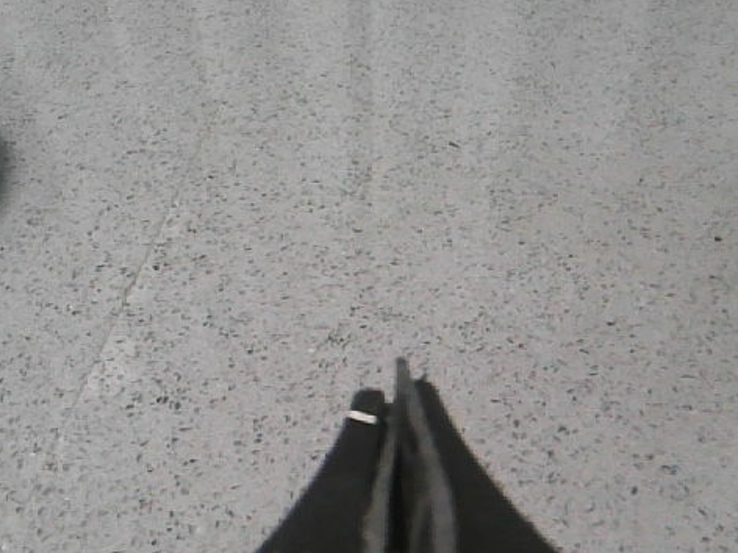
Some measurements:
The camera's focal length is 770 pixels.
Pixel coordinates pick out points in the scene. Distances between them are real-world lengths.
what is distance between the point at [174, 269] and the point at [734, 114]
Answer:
The distance is about 28.7 centimeters.
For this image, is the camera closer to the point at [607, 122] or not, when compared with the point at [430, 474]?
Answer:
No.
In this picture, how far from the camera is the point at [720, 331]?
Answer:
Somewhere near 29.0 centimeters.
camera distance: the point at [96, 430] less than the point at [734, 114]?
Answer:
Yes.
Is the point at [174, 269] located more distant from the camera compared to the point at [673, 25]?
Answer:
No.
